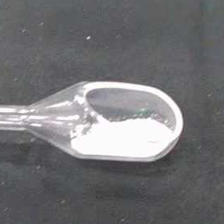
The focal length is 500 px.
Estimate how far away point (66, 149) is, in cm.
23.1
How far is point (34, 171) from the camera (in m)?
0.235
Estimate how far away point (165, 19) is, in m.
0.290
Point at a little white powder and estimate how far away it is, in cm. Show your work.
Pixel: (121, 141)
Endpoints: (73, 138), (172, 138)
Size in the image = 172 - 73 = 99 px
Real size ≈ 4.5 cm
Depth = focal length · real size / size in the image = 500 · 4.5 / 99 = 22.7 cm
